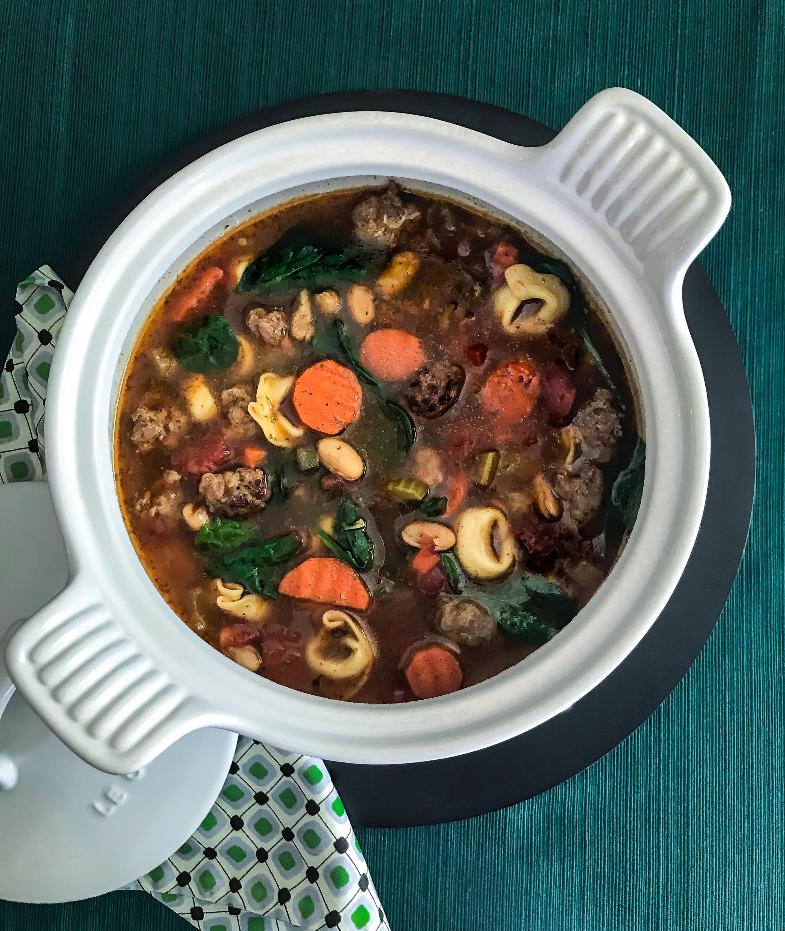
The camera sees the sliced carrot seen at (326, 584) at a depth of 17.2 inches.
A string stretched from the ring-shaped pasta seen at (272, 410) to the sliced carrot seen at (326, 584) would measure 2.6 inches.
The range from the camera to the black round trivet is 18.6 inches.
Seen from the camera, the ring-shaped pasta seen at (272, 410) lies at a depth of 17.2 inches.
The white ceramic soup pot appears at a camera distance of 16.2 inches.
